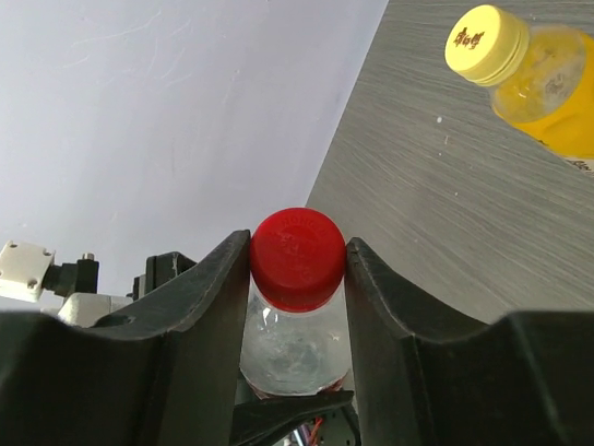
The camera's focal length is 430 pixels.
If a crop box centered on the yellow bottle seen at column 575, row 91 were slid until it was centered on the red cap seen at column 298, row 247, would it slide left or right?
Left.

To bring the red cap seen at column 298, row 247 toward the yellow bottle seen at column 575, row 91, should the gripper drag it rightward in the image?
Yes.

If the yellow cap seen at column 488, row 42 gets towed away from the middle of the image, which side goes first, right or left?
Right.

